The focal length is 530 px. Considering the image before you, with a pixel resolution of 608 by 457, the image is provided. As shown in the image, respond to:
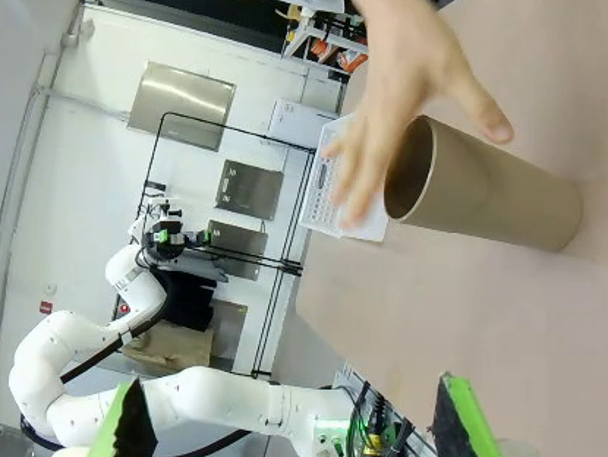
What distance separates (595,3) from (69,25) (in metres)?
4.327

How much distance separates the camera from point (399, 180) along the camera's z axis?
0.429 metres

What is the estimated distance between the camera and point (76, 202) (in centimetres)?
396.6

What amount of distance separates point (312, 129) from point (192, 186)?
1056mm

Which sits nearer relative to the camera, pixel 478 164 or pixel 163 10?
pixel 478 164

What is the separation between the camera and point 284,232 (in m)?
4.323

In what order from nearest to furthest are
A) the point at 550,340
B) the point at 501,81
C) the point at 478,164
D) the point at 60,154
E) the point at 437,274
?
the point at 478,164
the point at 550,340
the point at 501,81
the point at 437,274
the point at 60,154

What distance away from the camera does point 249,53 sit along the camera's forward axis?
13.779ft

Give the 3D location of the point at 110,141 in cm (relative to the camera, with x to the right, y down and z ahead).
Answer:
(-152.5, -69.3, 399.8)

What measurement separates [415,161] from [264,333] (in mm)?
4035

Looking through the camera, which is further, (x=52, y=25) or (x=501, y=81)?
(x=52, y=25)

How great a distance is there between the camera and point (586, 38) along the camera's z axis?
44.5 cm

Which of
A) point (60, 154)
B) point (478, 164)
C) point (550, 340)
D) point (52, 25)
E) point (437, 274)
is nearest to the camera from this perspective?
point (478, 164)

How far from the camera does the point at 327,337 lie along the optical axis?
0.963m

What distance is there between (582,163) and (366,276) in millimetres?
466

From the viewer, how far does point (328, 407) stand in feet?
3.441

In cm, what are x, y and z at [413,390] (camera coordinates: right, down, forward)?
(13.4, 19.5, 61.6)

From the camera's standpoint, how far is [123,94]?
4.004m

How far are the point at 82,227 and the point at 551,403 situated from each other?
408.7 cm

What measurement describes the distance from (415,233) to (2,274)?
12.962ft

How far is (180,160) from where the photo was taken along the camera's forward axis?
4115 millimetres

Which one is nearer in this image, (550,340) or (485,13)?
(550,340)

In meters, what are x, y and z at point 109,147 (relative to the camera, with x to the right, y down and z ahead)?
(-1.536, -0.646, 3.996)
